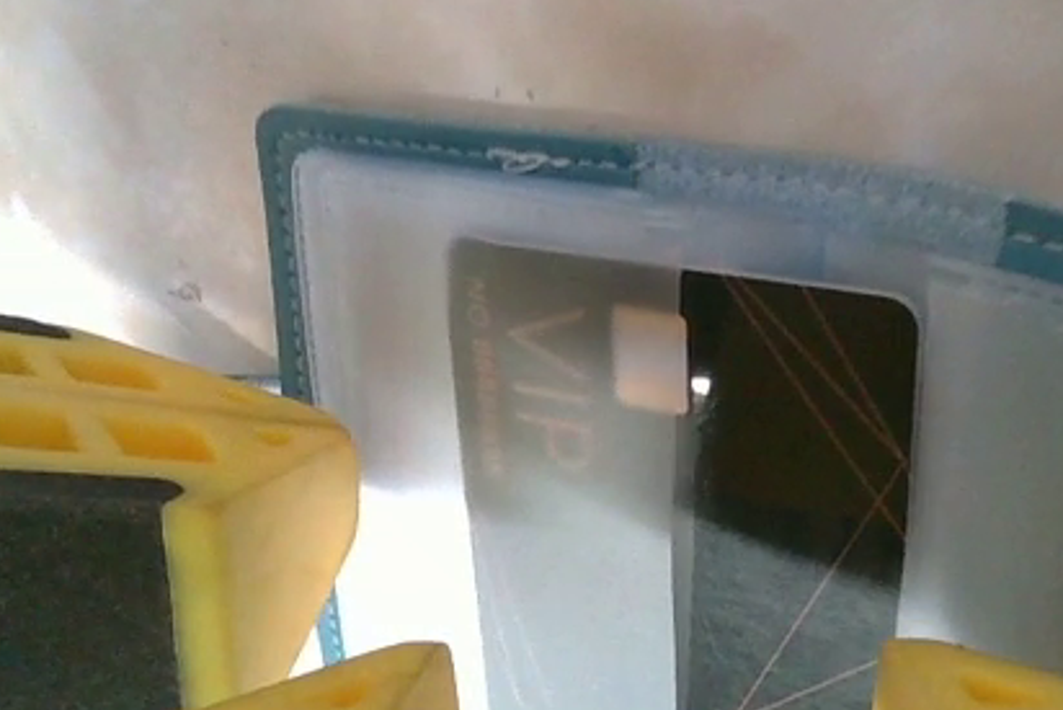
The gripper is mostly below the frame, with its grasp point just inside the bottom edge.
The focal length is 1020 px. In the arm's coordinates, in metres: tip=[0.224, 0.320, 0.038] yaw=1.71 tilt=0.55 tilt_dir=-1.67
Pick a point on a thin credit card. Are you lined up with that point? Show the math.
Thin credit card: at (697, 429)
Spot straight below the gripper: (768, 571)
Gap right in the image ≈ -0.010 m
Gap up in the image ≈ 0.016 m
Image right, in the arm's axes = (cos(yaw), sin(yaw)) = (cos(1.71), sin(1.71)) = (-0.139, 0.990)
Image up, in the arm's axes = (-sin(yaw), cos(yaw)) = (-0.990, -0.139)
Move = gap right × image right + gap up × image up = -0.010 × (-0.139, 0.990) + 0.016 × (-0.990, -0.139) = (-0.014, -0.012) m
Goal = tip + move = (0.224, 0.320) + (-0.014, -0.012) = (0.210, 0.308) m
Length of the move = √((-0.014)² + (-0.012)²) = 0.018 m
Lined up (within 0.02 m)? 0.018 < 0.02, so yes
